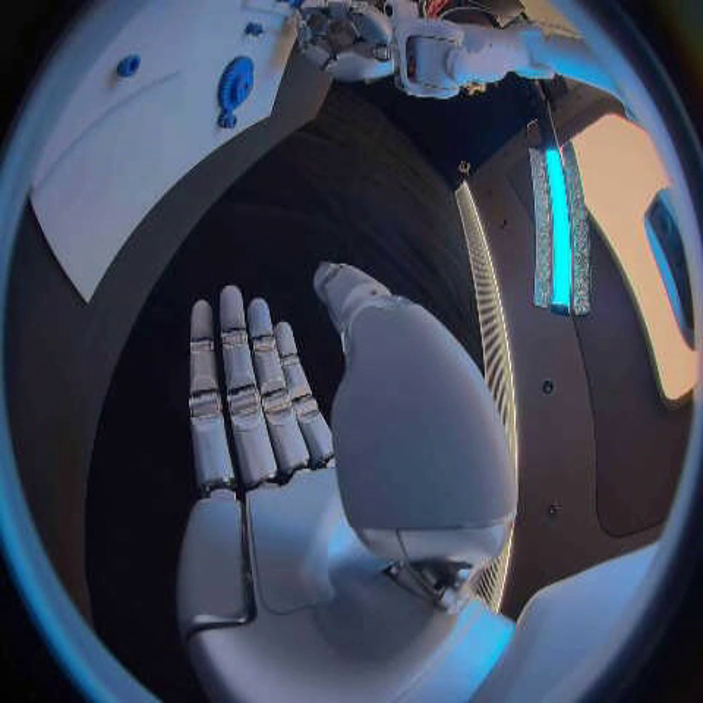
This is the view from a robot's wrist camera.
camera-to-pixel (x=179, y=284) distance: 216 millimetres
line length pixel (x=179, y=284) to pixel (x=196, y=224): 91 millimetres
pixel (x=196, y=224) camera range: 240 millimetres
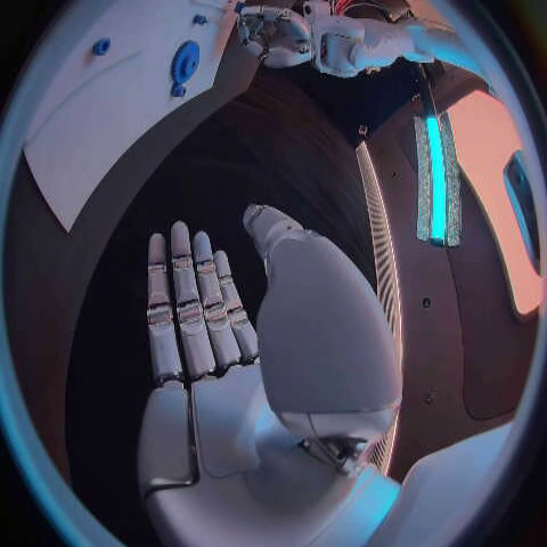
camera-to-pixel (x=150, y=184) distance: 234 millimetres
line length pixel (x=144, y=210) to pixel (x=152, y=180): 57 millimetres
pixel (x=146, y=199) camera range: 226 millimetres
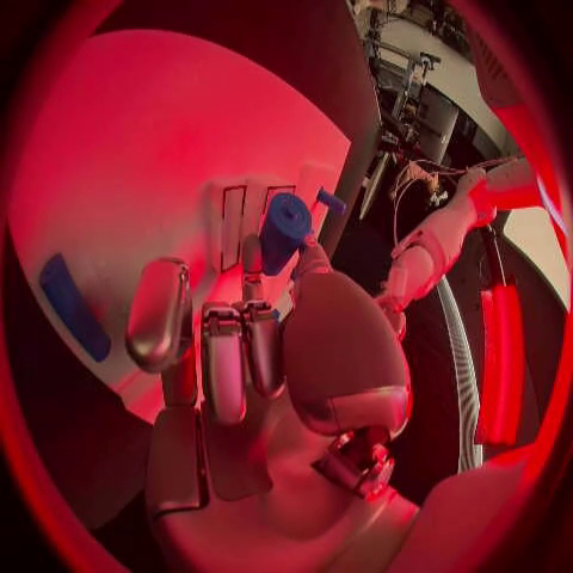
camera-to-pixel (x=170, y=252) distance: 87 millimetres
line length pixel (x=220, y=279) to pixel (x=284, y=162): 106 millimetres
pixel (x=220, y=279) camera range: 143 millimetres
